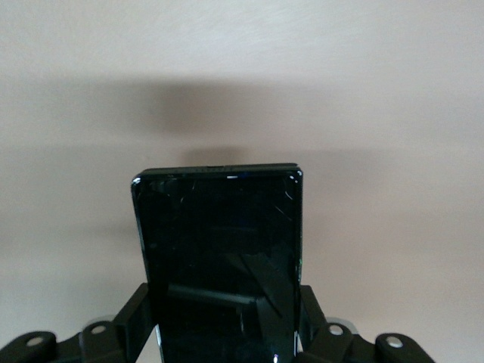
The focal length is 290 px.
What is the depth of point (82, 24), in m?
0.155
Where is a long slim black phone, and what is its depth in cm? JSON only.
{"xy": [219, 227], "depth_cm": 12.8}
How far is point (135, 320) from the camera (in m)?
0.129
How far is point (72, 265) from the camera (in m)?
0.215
